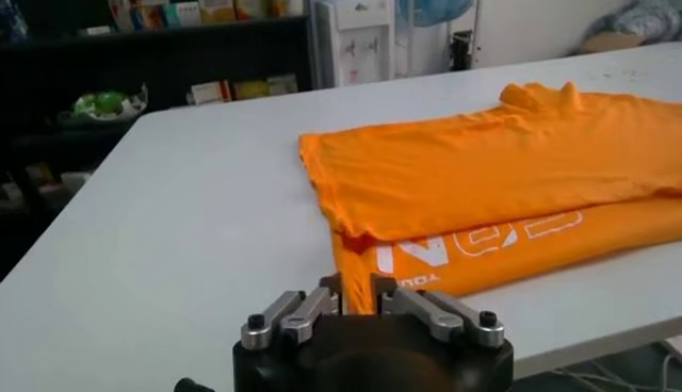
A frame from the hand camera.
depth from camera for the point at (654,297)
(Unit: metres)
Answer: 0.247 metres.
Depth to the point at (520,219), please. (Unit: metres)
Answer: 0.320 metres.
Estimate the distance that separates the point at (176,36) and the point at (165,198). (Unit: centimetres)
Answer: 160.0 centimetres.
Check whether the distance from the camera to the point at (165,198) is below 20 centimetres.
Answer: Nope.
